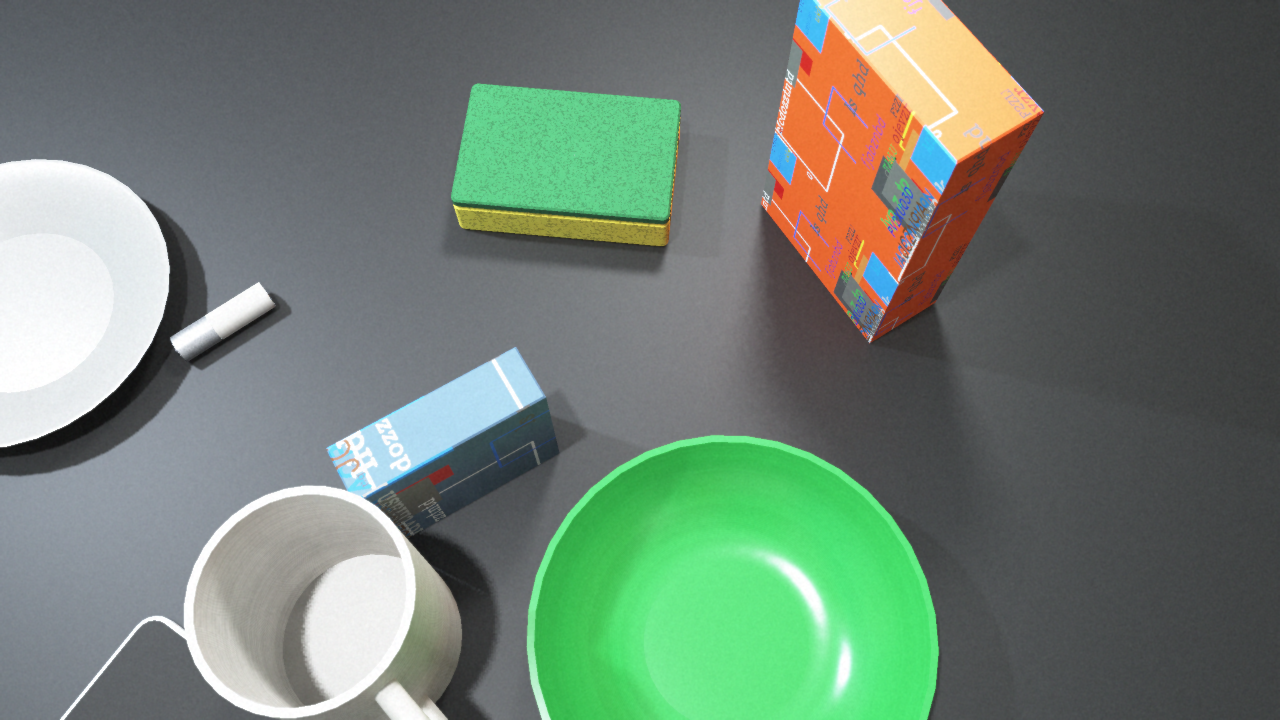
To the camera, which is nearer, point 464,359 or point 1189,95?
point 464,359

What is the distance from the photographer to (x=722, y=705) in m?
0.481

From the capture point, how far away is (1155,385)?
1.770 ft

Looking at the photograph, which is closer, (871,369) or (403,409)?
(403,409)

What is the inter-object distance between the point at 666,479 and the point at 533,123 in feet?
0.645

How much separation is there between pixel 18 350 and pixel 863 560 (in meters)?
0.418

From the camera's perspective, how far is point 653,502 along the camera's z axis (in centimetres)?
49.8

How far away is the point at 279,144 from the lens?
59.3 centimetres

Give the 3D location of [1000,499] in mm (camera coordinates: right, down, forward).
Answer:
(168, 65, 519)

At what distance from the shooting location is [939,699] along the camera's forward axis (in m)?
0.485

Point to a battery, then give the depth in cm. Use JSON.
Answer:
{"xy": [222, 322], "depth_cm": 54.0}

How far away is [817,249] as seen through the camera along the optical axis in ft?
1.784

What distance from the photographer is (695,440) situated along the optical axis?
1.605 ft

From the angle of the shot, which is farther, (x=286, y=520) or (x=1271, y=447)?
(x=1271, y=447)

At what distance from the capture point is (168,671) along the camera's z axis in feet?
1.585

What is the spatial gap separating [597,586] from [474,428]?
9.6cm

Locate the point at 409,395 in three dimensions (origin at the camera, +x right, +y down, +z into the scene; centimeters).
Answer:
(-11.2, 1.7, 53.9)

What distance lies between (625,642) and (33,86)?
44.2cm
